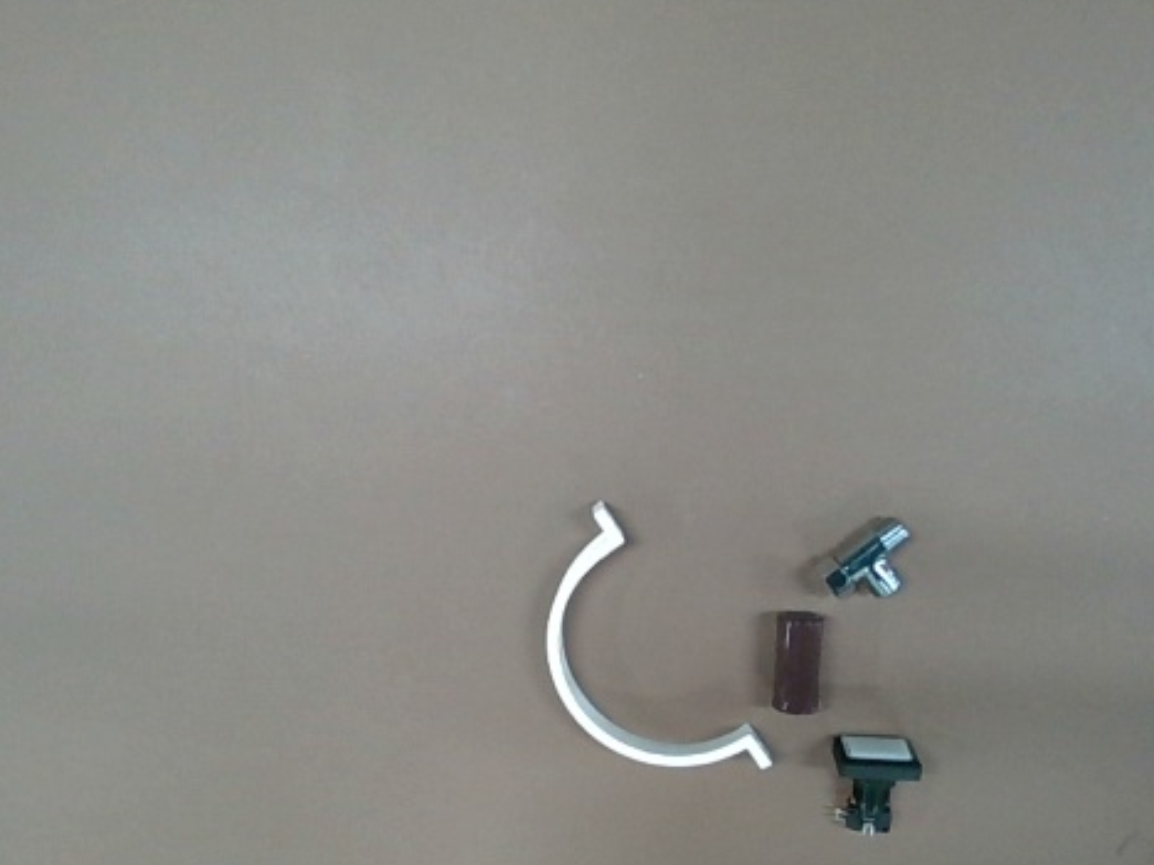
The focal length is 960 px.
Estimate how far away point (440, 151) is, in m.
0.578
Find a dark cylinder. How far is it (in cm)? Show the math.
Location: (797, 674)
Endpoints: (795, 713), (801, 613)
Size in the image = √((801 − 795)² + (713 − 613)²) = 100 px
Real size ≈ 6.4 cm
Distance from the camera = focal length × real size ÷ size in the image = 960 × 6.4 ÷ 100 = 61.4 cm
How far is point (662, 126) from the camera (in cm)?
56.5
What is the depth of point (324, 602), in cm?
63.8
